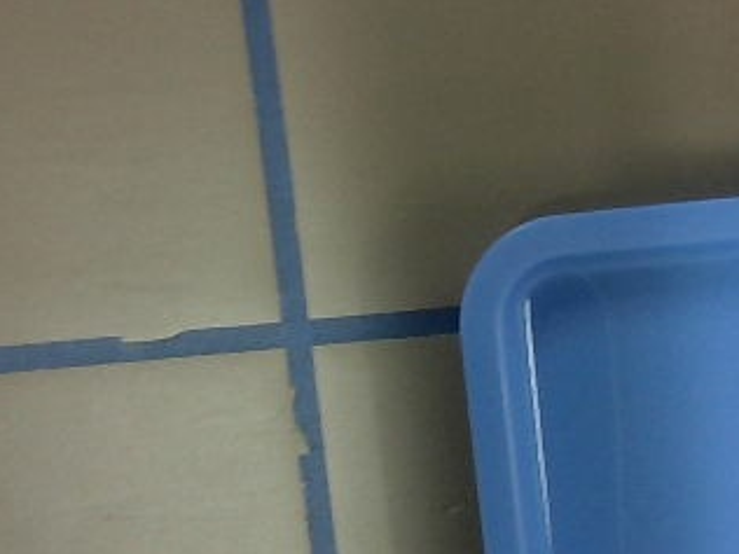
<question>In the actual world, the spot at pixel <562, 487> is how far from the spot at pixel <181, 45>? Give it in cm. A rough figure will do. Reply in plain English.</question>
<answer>It comes to 22cm.</answer>
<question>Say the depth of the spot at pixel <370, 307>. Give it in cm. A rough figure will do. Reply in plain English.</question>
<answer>42cm.</answer>
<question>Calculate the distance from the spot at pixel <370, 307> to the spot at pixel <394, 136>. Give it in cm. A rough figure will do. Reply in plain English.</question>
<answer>I'd say 7cm.</answer>
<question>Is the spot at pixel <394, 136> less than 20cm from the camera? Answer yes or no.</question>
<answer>no</answer>
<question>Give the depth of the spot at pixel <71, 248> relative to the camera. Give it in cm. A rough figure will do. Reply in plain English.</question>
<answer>Estimated at 42cm.</answer>
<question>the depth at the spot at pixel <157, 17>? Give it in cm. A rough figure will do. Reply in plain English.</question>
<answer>About 41cm from the camera.</answer>
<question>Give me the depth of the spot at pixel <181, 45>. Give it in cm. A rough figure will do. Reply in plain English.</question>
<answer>41cm from the camera.</answer>
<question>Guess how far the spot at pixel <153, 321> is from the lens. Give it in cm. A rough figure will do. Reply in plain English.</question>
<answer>The depth is 42cm.</answer>
